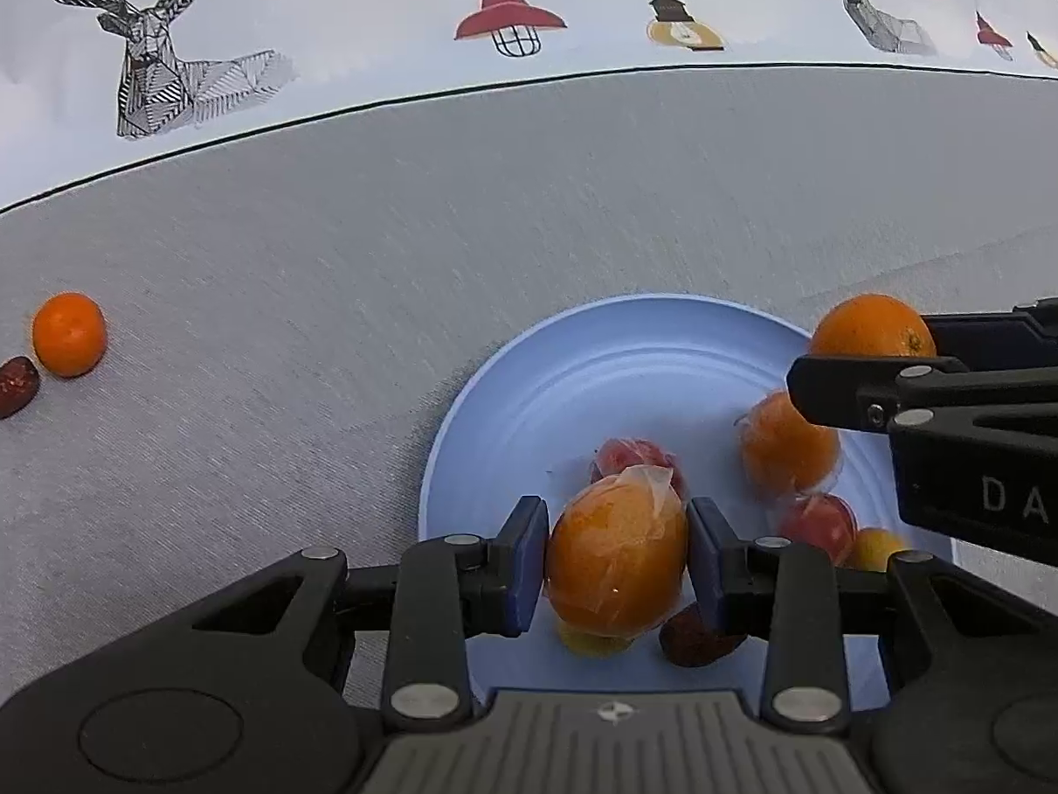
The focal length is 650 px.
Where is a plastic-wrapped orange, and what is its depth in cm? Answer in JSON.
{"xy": [618, 579], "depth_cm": 12.3}
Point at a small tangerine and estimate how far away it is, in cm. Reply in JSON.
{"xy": [69, 334], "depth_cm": 20.1}
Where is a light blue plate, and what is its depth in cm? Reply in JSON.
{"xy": [552, 401], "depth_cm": 25.2}
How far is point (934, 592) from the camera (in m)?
0.079
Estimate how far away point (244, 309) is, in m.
0.257
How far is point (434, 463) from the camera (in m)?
0.207
